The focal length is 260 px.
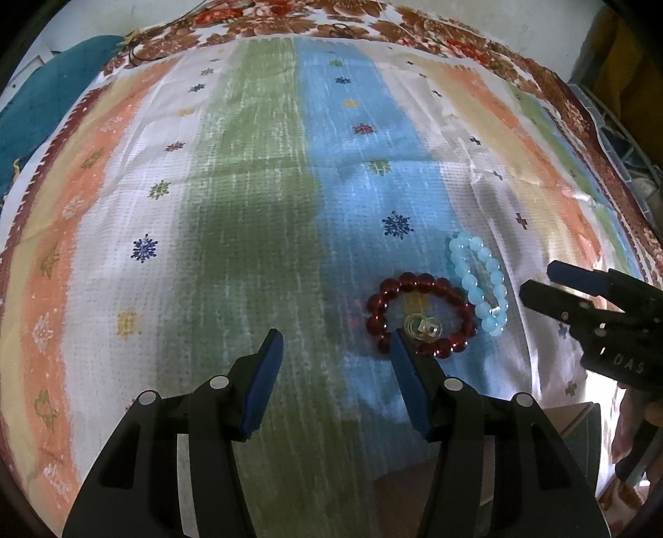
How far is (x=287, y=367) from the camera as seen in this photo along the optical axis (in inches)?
5.26

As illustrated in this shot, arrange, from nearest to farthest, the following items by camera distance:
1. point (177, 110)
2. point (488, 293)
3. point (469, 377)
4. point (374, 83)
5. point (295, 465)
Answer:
point (295, 465)
point (469, 377)
point (488, 293)
point (177, 110)
point (374, 83)

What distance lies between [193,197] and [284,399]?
15.9cm

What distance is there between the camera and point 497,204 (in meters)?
0.205

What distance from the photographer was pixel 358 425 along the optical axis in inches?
4.93

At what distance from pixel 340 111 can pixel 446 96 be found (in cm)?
19.8

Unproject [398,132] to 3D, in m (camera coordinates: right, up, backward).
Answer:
(0.064, 0.145, -0.227)

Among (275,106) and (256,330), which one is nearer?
(256,330)

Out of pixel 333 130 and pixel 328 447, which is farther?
pixel 333 130

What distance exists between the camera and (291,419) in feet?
0.396

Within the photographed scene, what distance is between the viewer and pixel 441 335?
154 millimetres

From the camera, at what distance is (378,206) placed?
0.187 meters

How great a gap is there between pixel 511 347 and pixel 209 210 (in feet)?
0.819

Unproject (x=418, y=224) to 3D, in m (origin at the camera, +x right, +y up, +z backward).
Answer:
(0.063, 0.037, -0.185)

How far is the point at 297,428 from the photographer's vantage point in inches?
4.67

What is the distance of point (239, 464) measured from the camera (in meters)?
0.102

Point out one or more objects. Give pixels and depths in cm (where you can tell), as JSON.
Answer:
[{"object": "striped cloth", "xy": [248, 206], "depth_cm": 17.3}, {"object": "light blue bead bracelet", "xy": [480, 285]}, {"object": "dark red bead bracelet", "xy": [419, 314]}, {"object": "teal cloth", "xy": [54, 103]}]

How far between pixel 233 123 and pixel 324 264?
177mm
